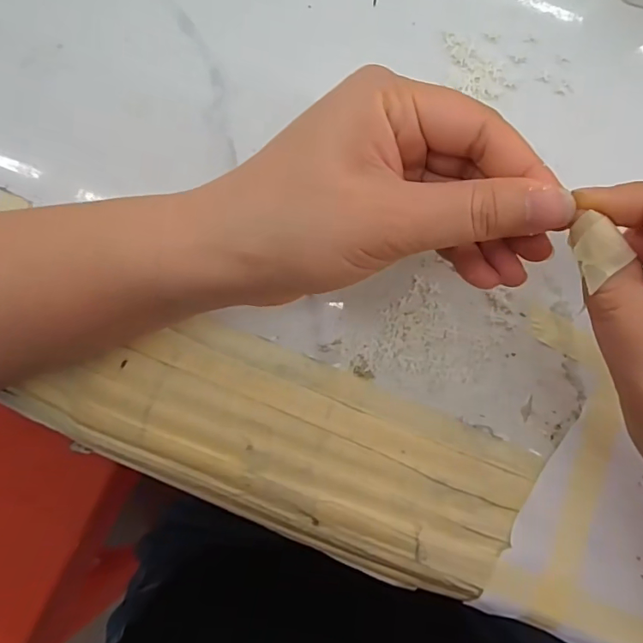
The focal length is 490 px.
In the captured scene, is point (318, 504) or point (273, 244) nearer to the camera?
point (273, 244)

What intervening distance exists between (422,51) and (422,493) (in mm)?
207

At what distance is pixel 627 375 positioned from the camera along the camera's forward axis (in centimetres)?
13.8

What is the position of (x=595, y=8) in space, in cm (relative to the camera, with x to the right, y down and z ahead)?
(14.4, -16.4, 21.4)

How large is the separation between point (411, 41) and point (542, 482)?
0.220 m

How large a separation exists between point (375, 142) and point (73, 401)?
177 mm

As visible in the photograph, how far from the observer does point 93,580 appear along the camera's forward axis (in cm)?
61.2

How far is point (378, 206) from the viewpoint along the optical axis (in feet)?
0.463

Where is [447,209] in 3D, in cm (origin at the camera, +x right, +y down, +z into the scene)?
(3.9, -3.4, 14.1)

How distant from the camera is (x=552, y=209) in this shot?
0.139 meters

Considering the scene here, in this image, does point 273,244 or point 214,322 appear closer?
point 273,244

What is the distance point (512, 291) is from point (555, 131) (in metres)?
0.084

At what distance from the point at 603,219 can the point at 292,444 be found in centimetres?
15.6

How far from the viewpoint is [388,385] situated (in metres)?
0.228

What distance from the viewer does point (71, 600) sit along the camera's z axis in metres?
0.591

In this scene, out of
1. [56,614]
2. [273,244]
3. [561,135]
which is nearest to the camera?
[273,244]

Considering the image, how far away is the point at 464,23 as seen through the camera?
221mm

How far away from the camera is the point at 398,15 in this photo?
22.5cm

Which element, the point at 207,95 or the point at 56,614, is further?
the point at 56,614

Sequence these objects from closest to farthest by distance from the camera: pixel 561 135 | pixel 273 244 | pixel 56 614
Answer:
1. pixel 273 244
2. pixel 561 135
3. pixel 56 614

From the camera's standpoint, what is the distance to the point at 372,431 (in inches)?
8.82

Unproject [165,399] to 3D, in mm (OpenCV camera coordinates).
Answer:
(-63, 30, 232)

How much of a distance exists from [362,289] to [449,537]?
0.112 metres
